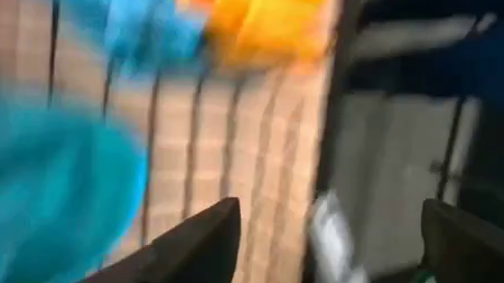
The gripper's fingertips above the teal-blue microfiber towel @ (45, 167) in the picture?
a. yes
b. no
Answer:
b
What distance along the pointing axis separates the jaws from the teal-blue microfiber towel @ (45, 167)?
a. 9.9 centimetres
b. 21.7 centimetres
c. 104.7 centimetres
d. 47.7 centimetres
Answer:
a
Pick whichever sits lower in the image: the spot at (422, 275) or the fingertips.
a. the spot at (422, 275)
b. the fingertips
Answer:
a
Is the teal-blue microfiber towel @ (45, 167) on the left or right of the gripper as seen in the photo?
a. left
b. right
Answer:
a
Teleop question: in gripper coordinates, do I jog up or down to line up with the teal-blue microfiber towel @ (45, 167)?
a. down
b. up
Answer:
a
